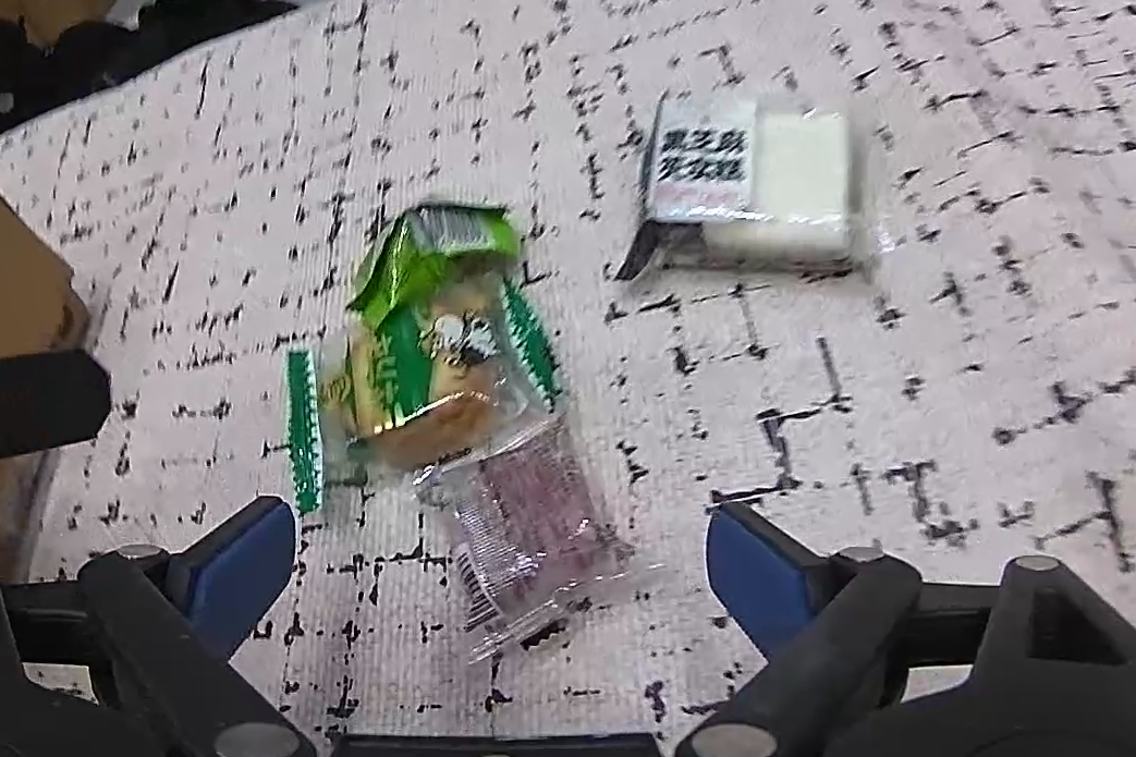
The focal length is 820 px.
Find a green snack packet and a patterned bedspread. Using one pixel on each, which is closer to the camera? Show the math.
Green snack packet: pixel (435, 243), depth ≈ 25.2 cm
Patterned bedspread: pixel (1088, 356), depth ≈ 17.2 cm
Comparison: 17.2 < 25.2
Closer: patterned bedspread
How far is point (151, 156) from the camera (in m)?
0.399
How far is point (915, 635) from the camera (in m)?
0.079
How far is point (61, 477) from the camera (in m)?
0.281
